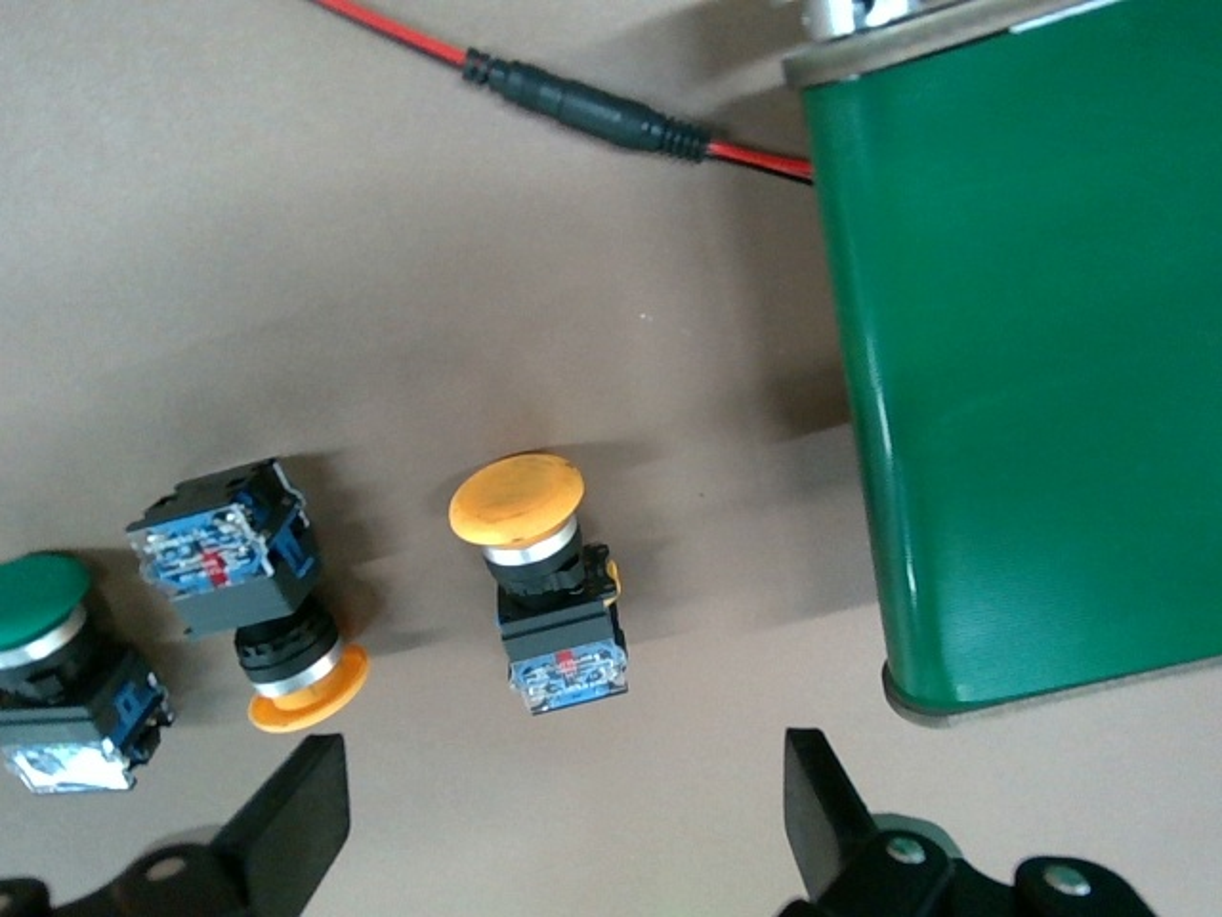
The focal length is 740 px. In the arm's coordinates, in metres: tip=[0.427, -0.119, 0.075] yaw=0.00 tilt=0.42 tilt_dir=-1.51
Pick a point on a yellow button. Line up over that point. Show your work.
Yellow button: pixel (520, 497)
Spot straight below the gripper: (575, 583)
Error right in the image: about -0.014 m
Error up in the image: about 0.027 m
Image right, in the arm's axes = (cos(yaw), sin(yaw)) = (cos(0.00), sin(0.00)) = (1.000, 0.000)
Image up, in the arm's axes = (-sin(yaw), cos(yaw)) = (0.000, 1.000)
Move = error right * image right + error up * image up = -0.014 * (1.000, 0.000) + 0.027 * (0.000, 1.000) = (-0.014, 0.027) m
Target = tip + move = (0.427, -0.119) + (-0.014, 0.027) = (0.413, -0.092) m
Distance to move = sqrt((-0.014)^2 + 0.027^2) = 0.030 m
Lined up to begin with (within 0.02 m)? 0.030 >= 0.02, so no
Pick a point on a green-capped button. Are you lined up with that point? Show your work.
Green-capped button: pixel (44, 587)
Spot straight below the gripper: (575, 583)
Error right in the image: about -0.162 m
Error up in the image: about -0.004 m
Image right, in the arm's axes = (cos(yaw), sin(yaw)) = (cos(0.00), sin(0.00)) = (1.000, 0.000)
Image up, in the arm's axes = (-sin(yaw), cos(yaw)) = (0.000, 1.000)
Move = error right * image right + error up * image up = -0.162 * (1.000, 0.000) + (-0.004) * (0.000, 1.000) = (-0.162, -0.004) m
Target = tip + move = (0.427, -0.119) + (-0.162, -0.004) = (0.265, -0.123) m
Distance to move = sqrt((-0.162)^2 + (-0.004)^2) = 0.162 m
Lined up (within 0.02 m)? 0.162 >= 0.02, so no
